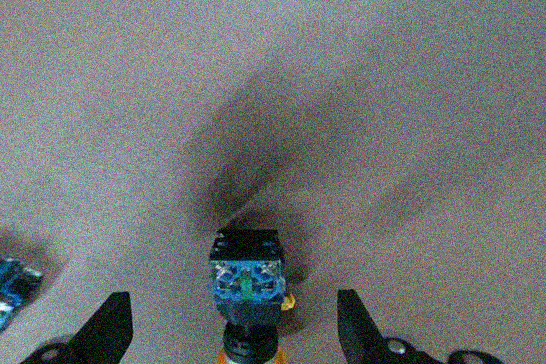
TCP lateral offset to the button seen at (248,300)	Right: 0.6 centimetres.
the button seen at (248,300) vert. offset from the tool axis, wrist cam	Down: 0.2 centimetres.
